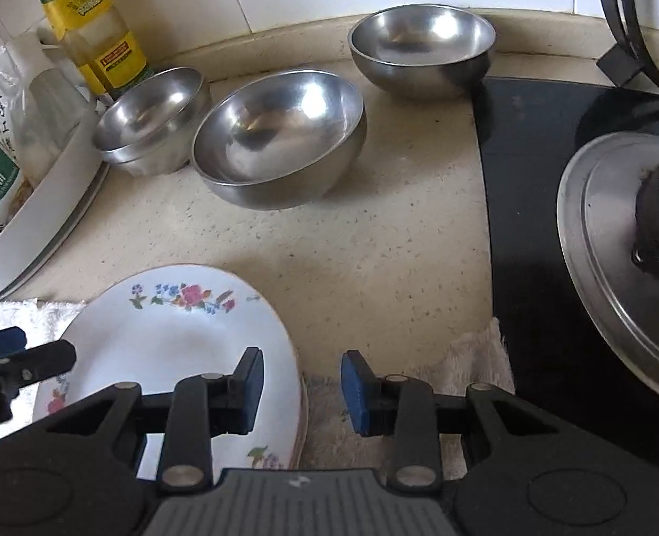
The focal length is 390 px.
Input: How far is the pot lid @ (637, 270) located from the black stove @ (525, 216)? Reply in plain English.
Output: 3.1 inches
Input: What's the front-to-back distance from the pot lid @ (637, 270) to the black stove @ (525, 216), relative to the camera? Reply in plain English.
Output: By about 1.7 inches.
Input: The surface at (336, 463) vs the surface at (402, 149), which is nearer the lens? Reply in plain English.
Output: Pretty sure it's the surface at (336, 463).
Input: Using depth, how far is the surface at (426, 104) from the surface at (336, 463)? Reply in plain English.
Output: They're about 10.6 inches apart.
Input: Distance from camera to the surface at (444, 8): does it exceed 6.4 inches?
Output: yes
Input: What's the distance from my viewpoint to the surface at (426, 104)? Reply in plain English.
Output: Somewhere near 11.7 inches.
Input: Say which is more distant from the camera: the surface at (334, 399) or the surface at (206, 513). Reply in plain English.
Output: The farther one is the surface at (334, 399).
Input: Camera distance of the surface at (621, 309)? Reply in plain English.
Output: Approximately 6.6 inches.
